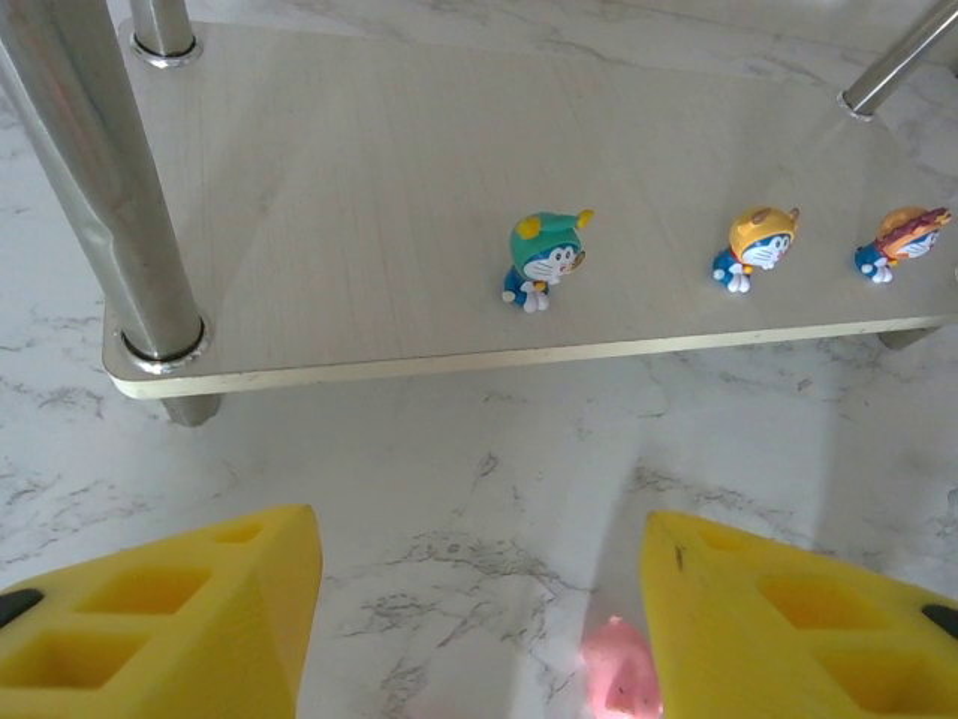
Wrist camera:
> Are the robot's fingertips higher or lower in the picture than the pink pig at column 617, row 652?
In the picture, the robot's fingertips appear higher than the pink pig at column 617, row 652.
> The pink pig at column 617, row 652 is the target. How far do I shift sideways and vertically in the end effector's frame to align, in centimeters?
It's 5.6cm right and 15.5cm down in the gripper's frame.
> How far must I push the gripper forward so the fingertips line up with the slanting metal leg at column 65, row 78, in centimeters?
That'd be 5.6cm.
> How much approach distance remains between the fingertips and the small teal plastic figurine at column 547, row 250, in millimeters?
I'd say 154mm.
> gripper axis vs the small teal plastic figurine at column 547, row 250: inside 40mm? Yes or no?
Yes
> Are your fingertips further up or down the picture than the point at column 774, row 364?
In the picture, the fingertips appear further down.
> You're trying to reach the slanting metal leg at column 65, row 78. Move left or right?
The answer is left.
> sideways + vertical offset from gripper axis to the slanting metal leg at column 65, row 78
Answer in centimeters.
Shift 8.2cm left and 6.4cm up.
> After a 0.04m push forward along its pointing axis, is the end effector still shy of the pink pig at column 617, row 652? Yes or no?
Yes
